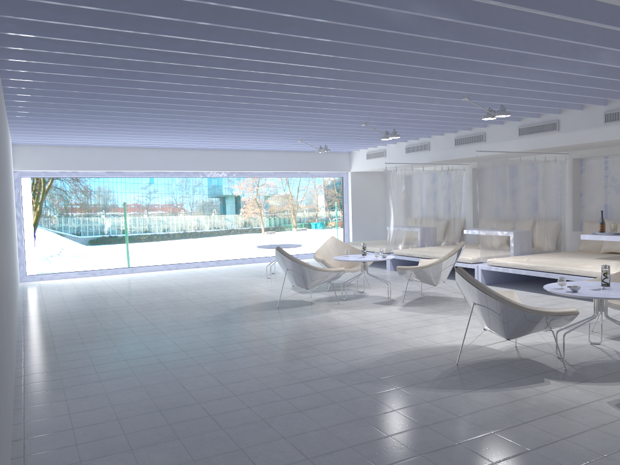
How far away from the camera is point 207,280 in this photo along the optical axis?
9.24m

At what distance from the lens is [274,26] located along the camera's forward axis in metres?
3.69

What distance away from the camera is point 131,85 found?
527cm

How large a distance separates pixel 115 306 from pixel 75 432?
416 cm

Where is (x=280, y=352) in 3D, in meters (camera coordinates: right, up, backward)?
(-0.26, -1.03, -4.63)

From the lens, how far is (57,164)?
975 centimetres

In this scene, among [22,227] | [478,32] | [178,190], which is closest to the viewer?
[478,32]

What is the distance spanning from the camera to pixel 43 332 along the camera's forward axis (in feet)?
18.5

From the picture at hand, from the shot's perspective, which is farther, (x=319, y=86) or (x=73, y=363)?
(x=319, y=86)

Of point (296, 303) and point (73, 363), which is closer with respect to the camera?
point (73, 363)

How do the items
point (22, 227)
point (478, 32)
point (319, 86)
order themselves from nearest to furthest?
point (478, 32) < point (319, 86) < point (22, 227)

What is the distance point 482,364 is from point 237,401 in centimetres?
191

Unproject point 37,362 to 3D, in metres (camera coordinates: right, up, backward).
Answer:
(-2.28, -1.09, -4.51)

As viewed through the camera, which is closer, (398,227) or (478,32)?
(478,32)

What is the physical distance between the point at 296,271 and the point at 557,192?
4.82 m

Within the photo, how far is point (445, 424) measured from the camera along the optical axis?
3.05 m

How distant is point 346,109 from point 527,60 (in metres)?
2.49

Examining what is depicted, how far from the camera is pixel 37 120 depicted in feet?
23.2

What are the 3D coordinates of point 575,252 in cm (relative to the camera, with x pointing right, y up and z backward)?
(413, -31, -835)

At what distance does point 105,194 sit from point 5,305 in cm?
923

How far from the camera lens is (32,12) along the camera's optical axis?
10.9ft

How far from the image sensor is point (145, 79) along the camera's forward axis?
4991 mm

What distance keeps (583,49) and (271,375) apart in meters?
3.84
